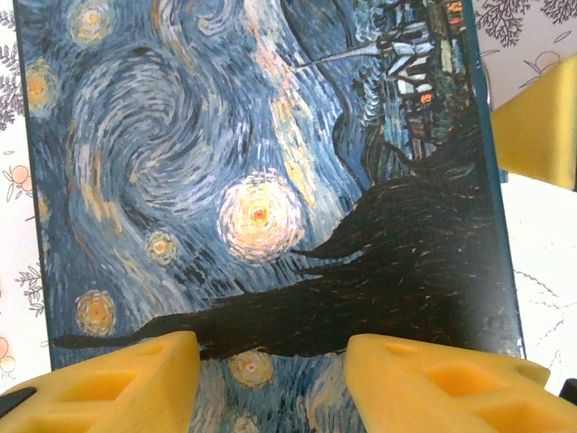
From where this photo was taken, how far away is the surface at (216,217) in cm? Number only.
9.4
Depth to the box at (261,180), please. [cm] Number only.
9.3
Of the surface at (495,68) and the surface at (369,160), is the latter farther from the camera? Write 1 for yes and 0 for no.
0
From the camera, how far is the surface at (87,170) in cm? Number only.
10.0
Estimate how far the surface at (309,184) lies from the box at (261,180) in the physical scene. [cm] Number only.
1.3
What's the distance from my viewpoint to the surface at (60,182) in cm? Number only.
10.1
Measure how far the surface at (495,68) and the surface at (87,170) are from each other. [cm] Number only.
16.7
